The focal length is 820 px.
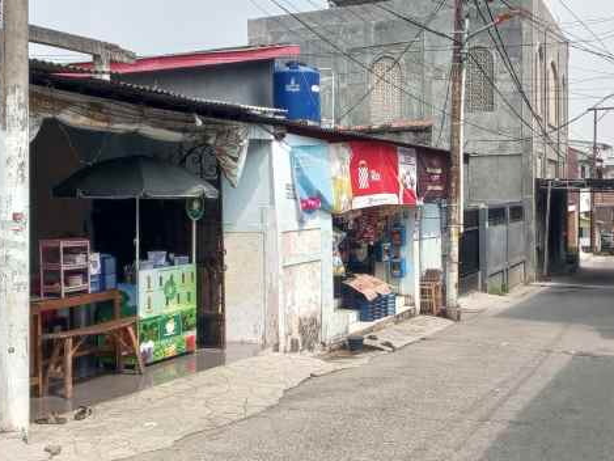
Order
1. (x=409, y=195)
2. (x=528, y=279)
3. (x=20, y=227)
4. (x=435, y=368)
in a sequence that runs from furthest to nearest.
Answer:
1. (x=528, y=279)
2. (x=409, y=195)
3. (x=435, y=368)
4. (x=20, y=227)

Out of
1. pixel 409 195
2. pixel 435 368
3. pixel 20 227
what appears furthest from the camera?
pixel 409 195

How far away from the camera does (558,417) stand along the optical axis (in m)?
8.37

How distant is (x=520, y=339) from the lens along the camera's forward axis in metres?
14.7

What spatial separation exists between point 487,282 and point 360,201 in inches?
432

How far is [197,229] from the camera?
1225 centimetres

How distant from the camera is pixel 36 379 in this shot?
9.01 metres

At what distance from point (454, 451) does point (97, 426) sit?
135 inches

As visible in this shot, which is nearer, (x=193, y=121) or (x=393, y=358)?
(x=193, y=121)

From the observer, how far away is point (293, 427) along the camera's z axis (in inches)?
319

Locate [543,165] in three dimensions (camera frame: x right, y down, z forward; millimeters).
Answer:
(9036, -2472, 30869)

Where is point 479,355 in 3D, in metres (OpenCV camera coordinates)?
(2.74, 1.98, 12.86)

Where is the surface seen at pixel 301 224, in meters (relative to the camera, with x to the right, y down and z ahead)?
(-0.08, -0.09, 12.67)

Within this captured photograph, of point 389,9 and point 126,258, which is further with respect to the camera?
point 389,9

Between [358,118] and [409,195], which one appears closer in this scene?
[409,195]

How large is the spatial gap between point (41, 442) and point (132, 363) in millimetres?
2993

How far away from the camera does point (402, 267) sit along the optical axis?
58.6ft

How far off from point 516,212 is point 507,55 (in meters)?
5.40

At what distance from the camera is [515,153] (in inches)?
1125

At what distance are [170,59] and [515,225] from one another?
1475cm

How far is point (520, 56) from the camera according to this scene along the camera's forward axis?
28.0 meters

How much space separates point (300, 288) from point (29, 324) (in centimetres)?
511

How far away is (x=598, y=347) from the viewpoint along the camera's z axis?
44.9ft
